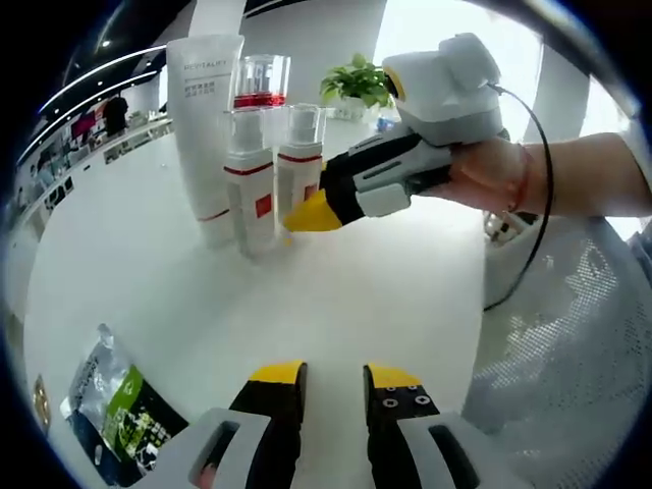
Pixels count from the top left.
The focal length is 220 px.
Query: Camera-to-surface at column 209, row 256 range?
Result: 17.2 cm, roughly.
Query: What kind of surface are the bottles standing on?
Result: They are standing on a smooth white table.
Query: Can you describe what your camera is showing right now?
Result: A hand holds a gripper with a yellow tip beside some white and red bottles and a tube on a table, with a packet at the lower left, a potted plant behind, and another pair of gripper fingers at the bottom edge.
Query: Which sits closer to the camera, the white table seen at column 386, row 296 or the tall white tube seen at column 206, row 122, in this frame?
Result: The tall white tube is in front.
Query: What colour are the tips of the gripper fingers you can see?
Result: Yellow
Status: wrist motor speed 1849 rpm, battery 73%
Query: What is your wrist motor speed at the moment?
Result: 1849 rpm
Query: Check which of the surface at column 168, row 174 and the surface at column 233, row 350 is farther from the camera.
Result: The surface at column 168, row 174, I'd say.
